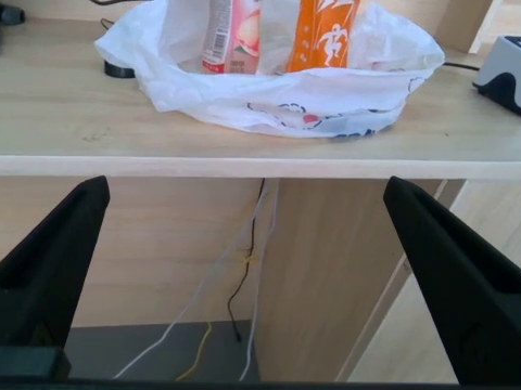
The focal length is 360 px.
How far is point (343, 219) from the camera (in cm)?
54.7
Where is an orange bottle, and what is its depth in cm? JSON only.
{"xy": [328, 15], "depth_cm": 34.8}
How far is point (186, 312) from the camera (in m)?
1.179
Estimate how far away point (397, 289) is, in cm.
42.9
